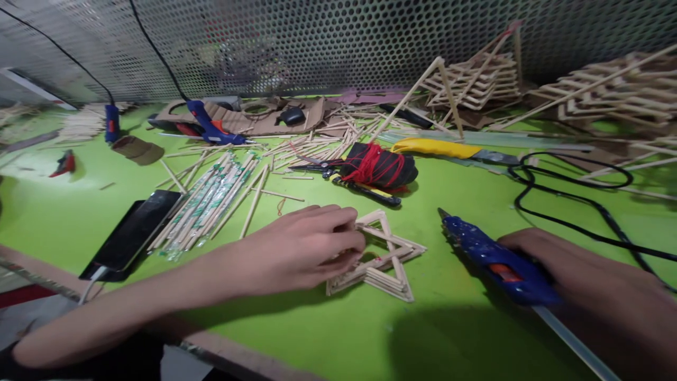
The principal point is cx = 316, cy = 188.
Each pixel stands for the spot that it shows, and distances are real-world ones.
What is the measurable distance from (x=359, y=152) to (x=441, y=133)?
0.195 metres

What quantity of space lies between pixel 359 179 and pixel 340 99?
1.078 ft

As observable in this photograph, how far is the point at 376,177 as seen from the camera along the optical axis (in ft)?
0.706

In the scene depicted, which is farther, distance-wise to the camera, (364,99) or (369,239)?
(364,99)

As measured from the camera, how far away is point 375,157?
0.203 metres

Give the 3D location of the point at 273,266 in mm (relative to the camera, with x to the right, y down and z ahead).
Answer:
(-30, 73, 116)

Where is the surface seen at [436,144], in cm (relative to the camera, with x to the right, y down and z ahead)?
(18.7, -9.2, 25.7)

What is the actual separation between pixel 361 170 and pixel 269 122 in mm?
303

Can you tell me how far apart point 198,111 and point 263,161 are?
0.586ft

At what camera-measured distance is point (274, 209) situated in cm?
26.6

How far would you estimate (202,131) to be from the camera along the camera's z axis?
372 millimetres

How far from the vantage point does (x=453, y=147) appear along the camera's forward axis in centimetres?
25.0

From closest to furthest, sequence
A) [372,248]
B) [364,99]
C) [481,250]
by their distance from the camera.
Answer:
[481,250] → [372,248] → [364,99]

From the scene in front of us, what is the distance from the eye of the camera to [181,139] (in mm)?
434

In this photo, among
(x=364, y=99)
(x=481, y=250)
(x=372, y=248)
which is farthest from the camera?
(x=364, y=99)

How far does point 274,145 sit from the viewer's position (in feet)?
1.176

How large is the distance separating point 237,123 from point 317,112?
20.2 cm

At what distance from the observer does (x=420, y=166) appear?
0.265 metres

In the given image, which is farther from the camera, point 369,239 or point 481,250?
point 369,239

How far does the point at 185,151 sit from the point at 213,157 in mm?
97

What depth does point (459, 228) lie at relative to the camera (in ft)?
0.579

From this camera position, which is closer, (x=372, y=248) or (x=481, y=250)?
(x=481, y=250)

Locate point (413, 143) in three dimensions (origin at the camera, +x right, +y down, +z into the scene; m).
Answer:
(0.157, -0.097, 0.266)
